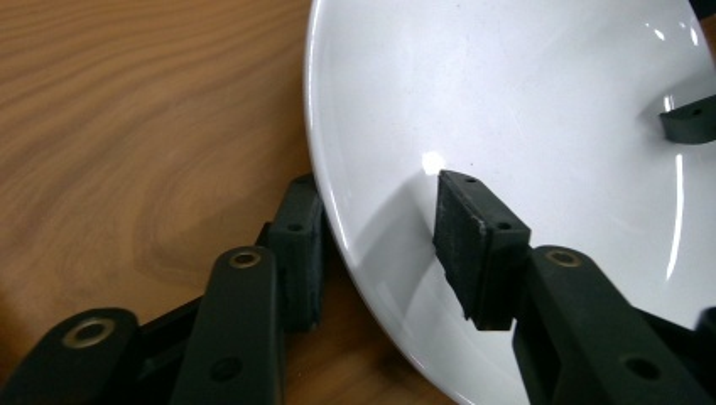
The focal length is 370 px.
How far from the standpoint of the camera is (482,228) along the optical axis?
74 mm

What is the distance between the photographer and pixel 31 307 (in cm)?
8.4

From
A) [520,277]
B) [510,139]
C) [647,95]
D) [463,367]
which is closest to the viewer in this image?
[520,277]

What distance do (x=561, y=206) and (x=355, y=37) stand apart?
0.094 m

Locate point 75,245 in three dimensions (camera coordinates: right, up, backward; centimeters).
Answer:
(-7.0, -1.1, -9.0)

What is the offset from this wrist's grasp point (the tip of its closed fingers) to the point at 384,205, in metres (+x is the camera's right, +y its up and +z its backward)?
(-0.003, 0.001, 0.011)

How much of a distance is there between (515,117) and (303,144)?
0.076 m

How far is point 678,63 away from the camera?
0.544ft

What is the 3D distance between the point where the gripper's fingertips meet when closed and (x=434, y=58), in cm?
5.0

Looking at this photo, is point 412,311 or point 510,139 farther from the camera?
point 510,139

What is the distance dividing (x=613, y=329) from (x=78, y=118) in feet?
0.420

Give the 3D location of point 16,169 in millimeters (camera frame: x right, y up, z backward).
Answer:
(-84, 8, -90)

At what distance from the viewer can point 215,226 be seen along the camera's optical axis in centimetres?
10.3

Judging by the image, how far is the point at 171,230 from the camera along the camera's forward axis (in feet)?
0.323

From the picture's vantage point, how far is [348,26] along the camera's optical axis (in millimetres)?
99

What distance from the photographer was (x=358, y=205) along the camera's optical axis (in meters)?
0.096

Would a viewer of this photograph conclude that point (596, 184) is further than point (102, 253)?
Yes

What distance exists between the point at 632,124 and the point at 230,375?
183 millimetres

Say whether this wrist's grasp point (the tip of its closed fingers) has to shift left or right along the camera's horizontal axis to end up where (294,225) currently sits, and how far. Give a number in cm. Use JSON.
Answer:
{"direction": "left", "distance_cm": 2.3}

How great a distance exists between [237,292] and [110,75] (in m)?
0.082

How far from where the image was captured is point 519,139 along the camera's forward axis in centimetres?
13.0

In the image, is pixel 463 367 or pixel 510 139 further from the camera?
pixel 510 139

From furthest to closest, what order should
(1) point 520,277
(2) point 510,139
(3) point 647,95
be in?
(3) point 647,95 > (2) point 510,139 > (1) point 520,277

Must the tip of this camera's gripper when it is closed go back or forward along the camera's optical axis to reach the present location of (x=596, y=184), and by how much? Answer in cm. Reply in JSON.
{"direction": "forward", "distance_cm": 3.1}

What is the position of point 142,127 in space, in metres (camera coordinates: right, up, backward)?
(-0.061, 0.021, -0.103)

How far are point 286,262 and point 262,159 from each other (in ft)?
0.159

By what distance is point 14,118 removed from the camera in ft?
0.303
